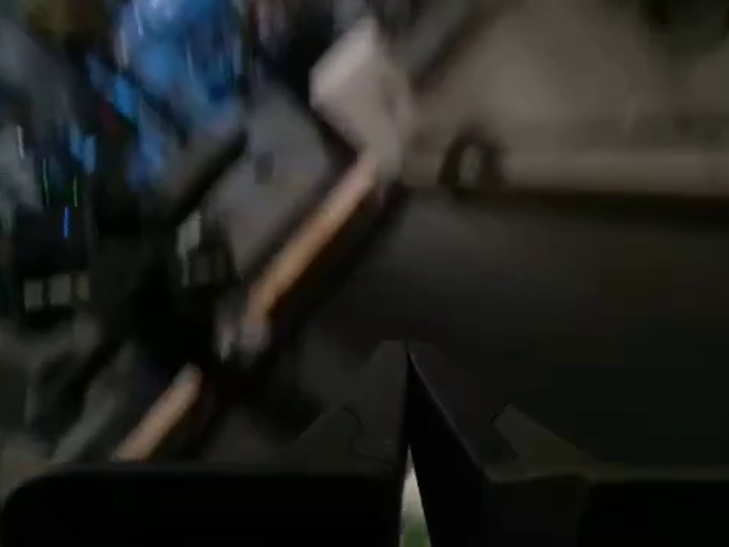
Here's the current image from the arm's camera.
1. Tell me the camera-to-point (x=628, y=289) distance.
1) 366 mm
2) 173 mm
1
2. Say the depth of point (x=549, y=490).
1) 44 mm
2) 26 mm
1
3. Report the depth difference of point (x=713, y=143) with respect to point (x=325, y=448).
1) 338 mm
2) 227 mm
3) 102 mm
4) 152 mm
1
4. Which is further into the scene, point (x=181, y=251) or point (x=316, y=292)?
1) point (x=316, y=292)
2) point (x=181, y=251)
1
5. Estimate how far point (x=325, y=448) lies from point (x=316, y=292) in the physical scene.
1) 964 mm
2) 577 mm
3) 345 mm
2
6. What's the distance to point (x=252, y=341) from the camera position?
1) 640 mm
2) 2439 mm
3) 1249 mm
1
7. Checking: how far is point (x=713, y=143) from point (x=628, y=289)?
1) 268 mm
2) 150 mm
2
